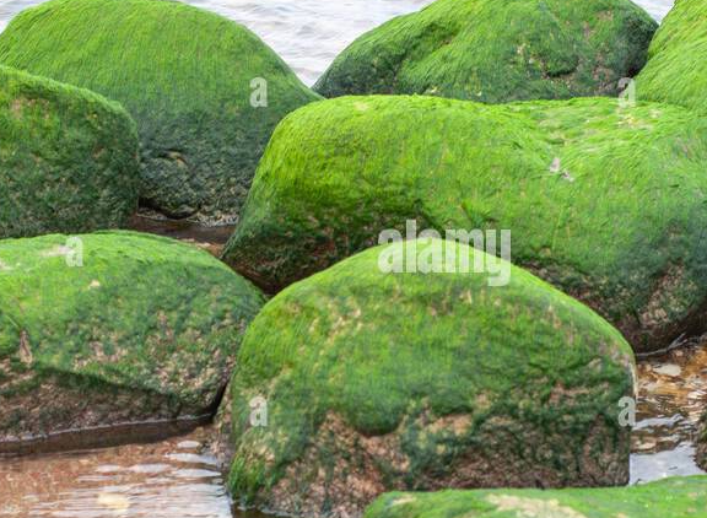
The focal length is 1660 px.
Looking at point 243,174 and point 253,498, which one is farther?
point 243,174

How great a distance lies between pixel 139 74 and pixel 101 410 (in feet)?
8.79

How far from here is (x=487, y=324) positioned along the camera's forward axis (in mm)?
6204

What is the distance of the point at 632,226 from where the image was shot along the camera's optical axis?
294 inches

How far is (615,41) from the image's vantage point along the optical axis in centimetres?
984

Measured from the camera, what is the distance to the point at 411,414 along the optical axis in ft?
20.3

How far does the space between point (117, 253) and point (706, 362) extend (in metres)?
2.78

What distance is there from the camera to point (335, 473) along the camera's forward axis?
20.7ft

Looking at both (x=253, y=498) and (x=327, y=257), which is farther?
(x=327, y=257)

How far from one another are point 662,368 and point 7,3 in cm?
854

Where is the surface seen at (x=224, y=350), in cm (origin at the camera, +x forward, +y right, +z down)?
(733, -57, 40)

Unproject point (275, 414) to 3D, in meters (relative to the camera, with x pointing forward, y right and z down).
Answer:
(6.46, -0.30, 0.60)

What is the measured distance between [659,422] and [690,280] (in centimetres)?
76

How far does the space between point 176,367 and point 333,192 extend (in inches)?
44.5

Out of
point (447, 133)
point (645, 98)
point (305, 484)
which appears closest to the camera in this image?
point (305, 484)

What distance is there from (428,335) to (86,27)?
159 inches

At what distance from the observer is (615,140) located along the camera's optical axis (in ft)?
25.7

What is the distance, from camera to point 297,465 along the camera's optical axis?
639cm

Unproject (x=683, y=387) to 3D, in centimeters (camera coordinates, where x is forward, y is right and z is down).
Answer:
(753, 151, 59)

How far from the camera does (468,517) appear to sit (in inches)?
208

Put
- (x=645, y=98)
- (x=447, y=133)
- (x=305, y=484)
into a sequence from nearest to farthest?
(x=305, y=484)
(x=447, y=133)
(x=645, y=98)

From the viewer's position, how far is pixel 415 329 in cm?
626

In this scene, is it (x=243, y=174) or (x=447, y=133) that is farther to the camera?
(x=243, y=174)
